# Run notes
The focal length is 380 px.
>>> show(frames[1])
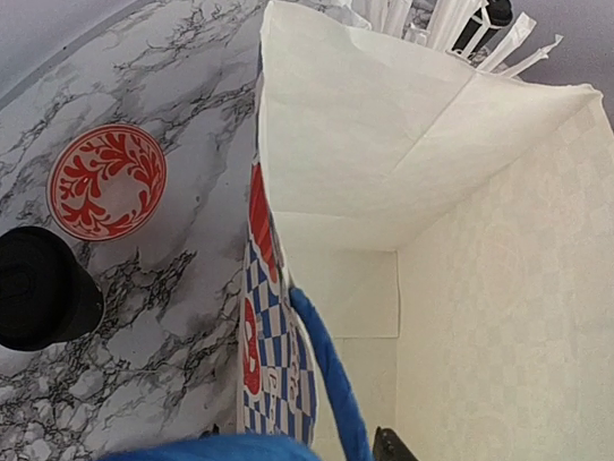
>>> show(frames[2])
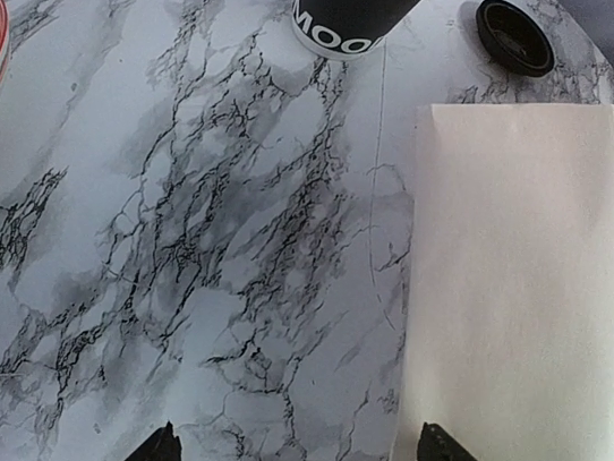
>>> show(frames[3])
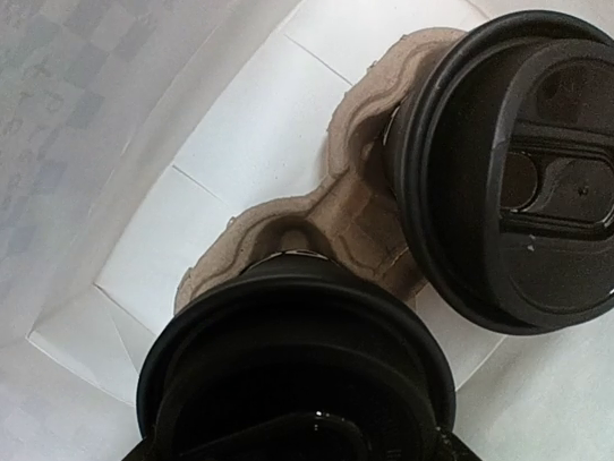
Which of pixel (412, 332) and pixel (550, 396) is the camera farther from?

pixel (550, 396)

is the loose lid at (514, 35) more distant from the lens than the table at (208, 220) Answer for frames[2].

yes

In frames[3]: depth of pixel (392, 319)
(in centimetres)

9.0 cm

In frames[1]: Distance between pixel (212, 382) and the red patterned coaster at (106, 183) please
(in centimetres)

21.9 cm

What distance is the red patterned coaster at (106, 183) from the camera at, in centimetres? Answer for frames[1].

34.3 cm

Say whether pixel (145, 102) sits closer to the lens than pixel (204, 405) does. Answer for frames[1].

no

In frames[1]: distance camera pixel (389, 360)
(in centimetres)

35.7 cm

